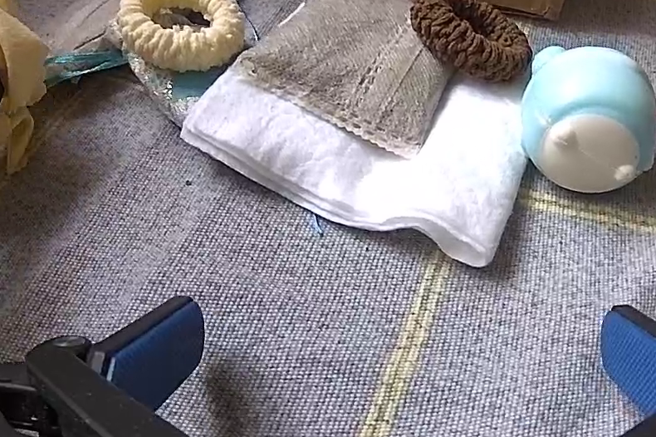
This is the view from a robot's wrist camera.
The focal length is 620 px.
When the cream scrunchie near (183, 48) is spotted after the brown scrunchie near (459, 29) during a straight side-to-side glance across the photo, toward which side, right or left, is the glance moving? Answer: left
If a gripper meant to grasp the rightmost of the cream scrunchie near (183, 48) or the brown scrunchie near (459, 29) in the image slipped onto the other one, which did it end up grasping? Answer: the cream scrunchie
